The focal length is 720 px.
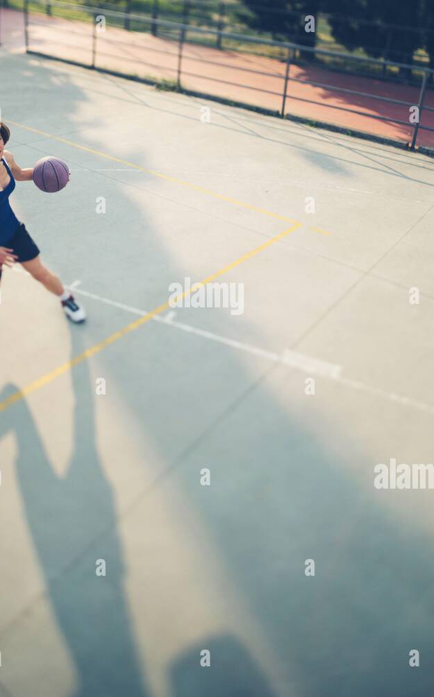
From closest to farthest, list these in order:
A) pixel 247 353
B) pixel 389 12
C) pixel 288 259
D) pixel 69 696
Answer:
pixel 69 696
pixel 247 353
pixel 288 259
pixel 389 12

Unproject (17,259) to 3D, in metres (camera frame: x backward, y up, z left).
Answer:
(-6.66, 0.83, 1.86)

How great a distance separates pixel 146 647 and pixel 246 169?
8.58 m

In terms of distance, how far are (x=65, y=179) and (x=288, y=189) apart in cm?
416

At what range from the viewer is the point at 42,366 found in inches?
248

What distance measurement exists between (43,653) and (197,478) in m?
1.66

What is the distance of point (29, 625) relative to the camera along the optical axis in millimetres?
4146

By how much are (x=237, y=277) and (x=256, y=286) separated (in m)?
0.30

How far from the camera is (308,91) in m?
16.8

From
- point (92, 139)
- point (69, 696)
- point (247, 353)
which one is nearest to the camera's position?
point (69, 696)

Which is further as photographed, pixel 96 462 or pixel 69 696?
pixel 96 462

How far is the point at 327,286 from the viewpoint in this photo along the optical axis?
26.2 ft

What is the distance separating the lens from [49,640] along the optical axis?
4.07 meters

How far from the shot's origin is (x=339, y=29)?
18844 millimetres

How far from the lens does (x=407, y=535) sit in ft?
16.2

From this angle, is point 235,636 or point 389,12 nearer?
point 235,636

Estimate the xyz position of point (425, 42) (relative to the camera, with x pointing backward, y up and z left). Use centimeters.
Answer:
(-1789, 766, -522)

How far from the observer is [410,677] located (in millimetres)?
4076

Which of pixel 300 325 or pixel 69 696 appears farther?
pixel 300 325

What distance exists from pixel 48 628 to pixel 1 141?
4.00 metres

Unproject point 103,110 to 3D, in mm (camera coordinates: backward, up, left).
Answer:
(-13793, 4605, 2197)

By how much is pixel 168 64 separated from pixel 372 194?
9.60m

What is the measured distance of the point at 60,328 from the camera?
6.86 m
